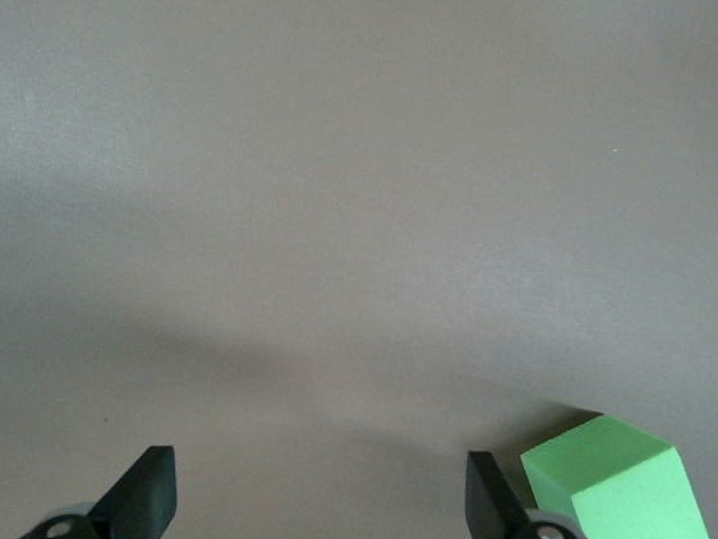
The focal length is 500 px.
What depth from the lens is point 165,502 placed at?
0.457ft

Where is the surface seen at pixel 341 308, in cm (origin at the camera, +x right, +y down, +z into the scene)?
(-1.0, 2.2, 27.6)

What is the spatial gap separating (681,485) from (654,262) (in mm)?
128

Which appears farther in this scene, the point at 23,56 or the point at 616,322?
the point at 616,322

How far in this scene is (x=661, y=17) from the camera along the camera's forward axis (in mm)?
297

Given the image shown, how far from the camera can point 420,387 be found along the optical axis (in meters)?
0.28

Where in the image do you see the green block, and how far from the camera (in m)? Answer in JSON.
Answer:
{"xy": [616, 498], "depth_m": 0.239}

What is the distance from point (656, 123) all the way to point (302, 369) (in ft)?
0.84

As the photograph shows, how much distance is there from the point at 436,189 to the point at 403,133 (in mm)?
36

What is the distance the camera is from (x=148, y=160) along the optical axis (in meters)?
0.26

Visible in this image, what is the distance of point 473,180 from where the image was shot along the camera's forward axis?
11.20 inches

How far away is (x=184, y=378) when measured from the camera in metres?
0.27

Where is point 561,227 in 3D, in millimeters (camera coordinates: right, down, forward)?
(119, -24, 293)

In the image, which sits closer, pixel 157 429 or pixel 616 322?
pixel 157 429

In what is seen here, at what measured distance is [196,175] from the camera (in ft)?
0.86

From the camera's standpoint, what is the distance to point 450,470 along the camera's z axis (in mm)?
289

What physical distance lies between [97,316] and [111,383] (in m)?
0.04

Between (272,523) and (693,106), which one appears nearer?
(272,523)
